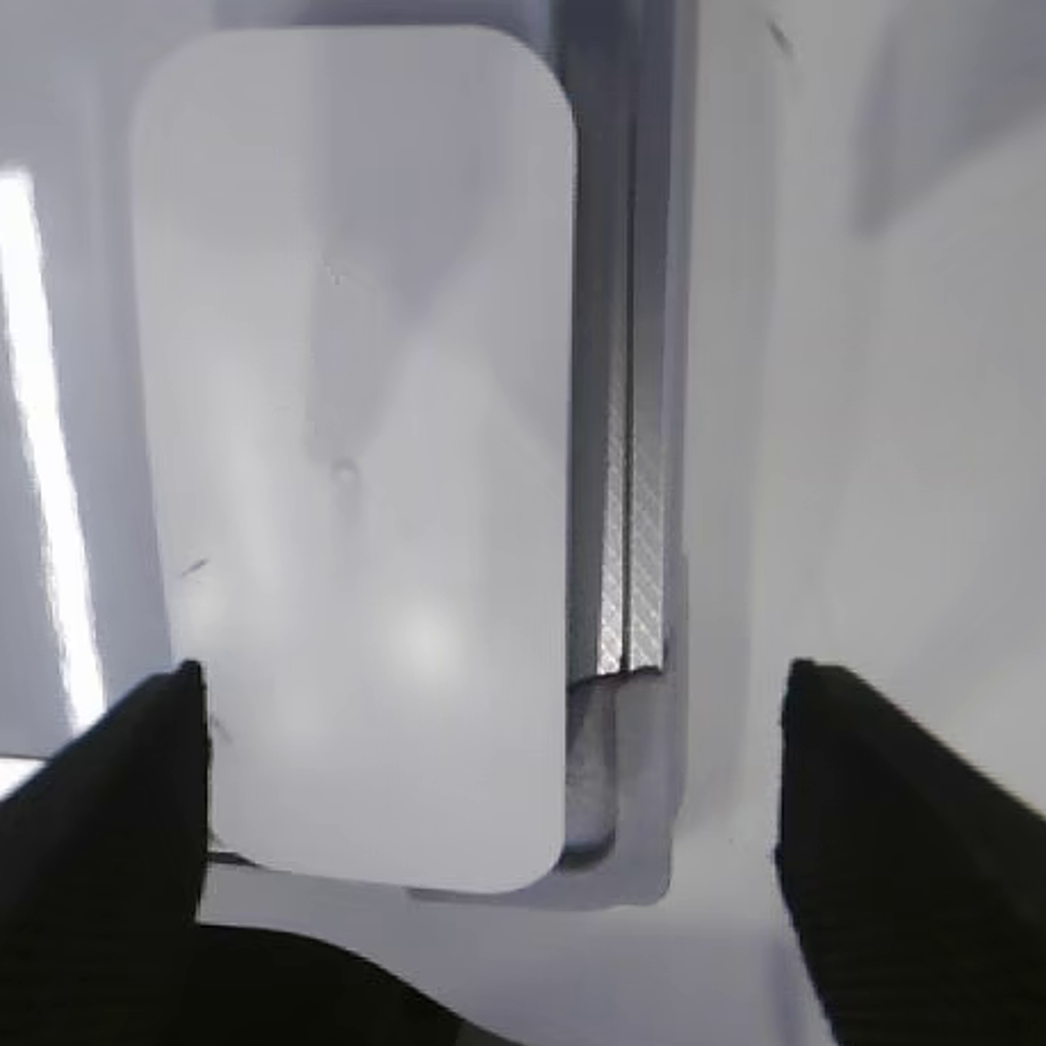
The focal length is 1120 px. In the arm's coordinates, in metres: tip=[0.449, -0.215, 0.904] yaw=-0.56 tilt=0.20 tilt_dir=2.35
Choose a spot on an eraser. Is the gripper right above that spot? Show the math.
Eraser: pixel (354, 454)
Going straight down, the gripper lands at: (535, 582)
Error right in the image ~ -0.025 m
Error up in the image ~ 0.017 m
Image right, in the arm's axes = (cos(yaw), sin(yaw)) = (cos(-0.56), sin(-0.56)) = (0.847, -0.531)
Image up, in the arm's axes = (-sin(yaw), cos(yaw)) = (0.531, 0.847)
Move = error right * image right + error up * image up = -0.025 * (0.847, -0.531) + 0.017 * (0.531, 0.847) = (-0.012, 0.028) m
Target = tip + move = (0.449, -0.215) + (-0.012, 0.028) = (0.437, -0.187) m
Distance to move = sqrt((-0.012)**2 + 0.028**2) = 0.030 m
Lined up (within 0.02 m)? 0.030 >= 0.02, so no
